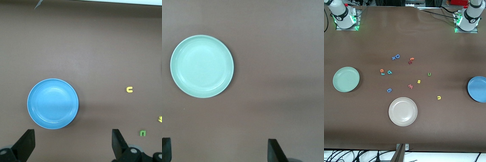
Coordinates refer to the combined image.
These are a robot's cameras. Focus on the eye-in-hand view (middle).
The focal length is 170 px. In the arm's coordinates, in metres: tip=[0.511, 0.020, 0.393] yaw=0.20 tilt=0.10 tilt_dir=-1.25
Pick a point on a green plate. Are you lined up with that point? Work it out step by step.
Green plate: at (202, 66)
Spot straight below the gripper: (225, 75)
Error right in the picture ≈ -0.076 m
Error up in the picture ≈ 0.031 m
Picture right, in the arm's axes = (cos(yaw), sin(yaw)) = (cos(0.20), sin(0.20)) = (0.980, 0.199)
Picture up, in the arm's axes = (-sin(yaw), cos(yaw)) = (-0.199, 0.980)
Move = error right * picture right + error up * picture up = -0.076 * (0.980, 0.199) + 0.031 * (-0.199, 0.980) = (-0.081, 0.015) m
New position = tip + move = (0.511, 0.020) + (-0.081, 0.015) = (0.430, 0.035) m
Distance to move = sqrt((-0.081)^2 + 0.015^2) = 0.082 m
Lined up (within 0.02 m)? 0.082 >= 0.02, so no
